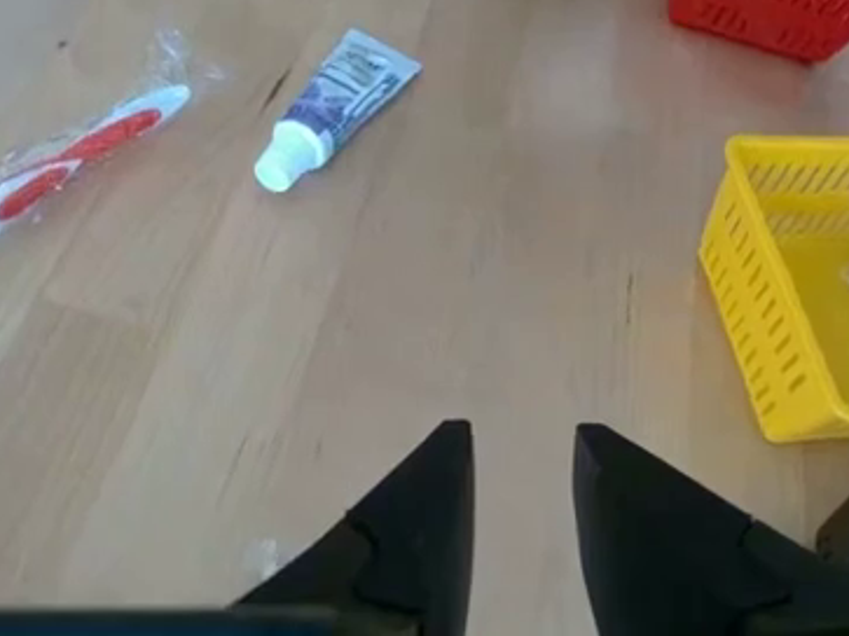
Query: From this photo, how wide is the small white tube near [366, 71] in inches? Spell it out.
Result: One inch.
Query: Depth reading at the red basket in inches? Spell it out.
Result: Fifteen inches.
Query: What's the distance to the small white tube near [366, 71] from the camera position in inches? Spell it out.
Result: Thirteen inches.
